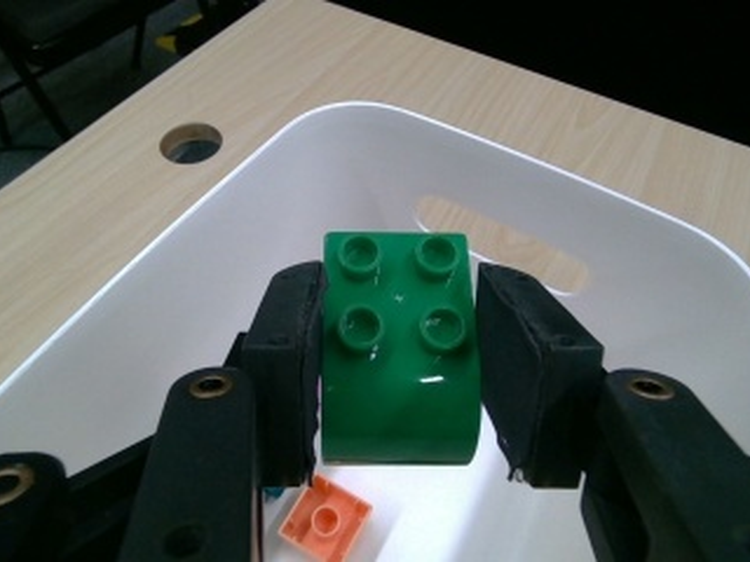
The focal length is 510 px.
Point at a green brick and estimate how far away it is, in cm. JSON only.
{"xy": [401, 357], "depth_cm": 8.9}
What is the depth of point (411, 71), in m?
0.475
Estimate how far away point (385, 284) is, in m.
0.095
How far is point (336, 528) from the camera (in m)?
0.226
